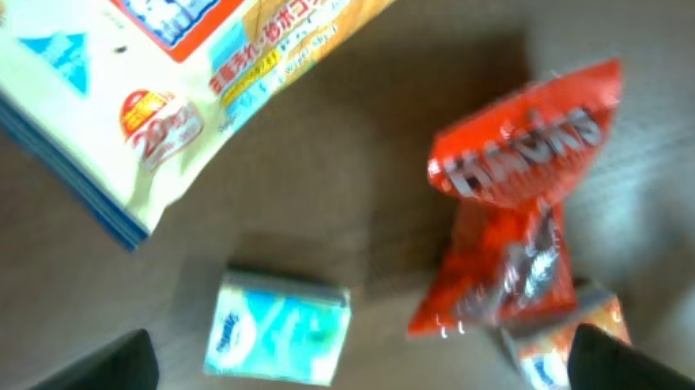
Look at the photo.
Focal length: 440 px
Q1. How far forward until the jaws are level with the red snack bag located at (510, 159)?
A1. around 0.134 metres

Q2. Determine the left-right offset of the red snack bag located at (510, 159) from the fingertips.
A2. right by 0.072 metres

